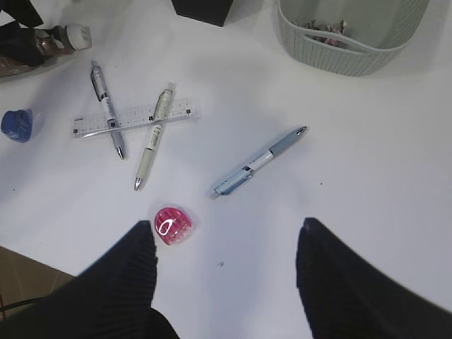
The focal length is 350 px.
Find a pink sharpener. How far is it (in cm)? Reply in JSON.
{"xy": [171, 222], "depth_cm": 40.6}
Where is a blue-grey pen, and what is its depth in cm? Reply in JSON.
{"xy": [245, 173], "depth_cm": 42.1}
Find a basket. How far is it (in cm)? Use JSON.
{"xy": [382, 25], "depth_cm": 45.5}
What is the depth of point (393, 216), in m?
0.400
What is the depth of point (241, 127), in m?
0.446
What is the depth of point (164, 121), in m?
0.454
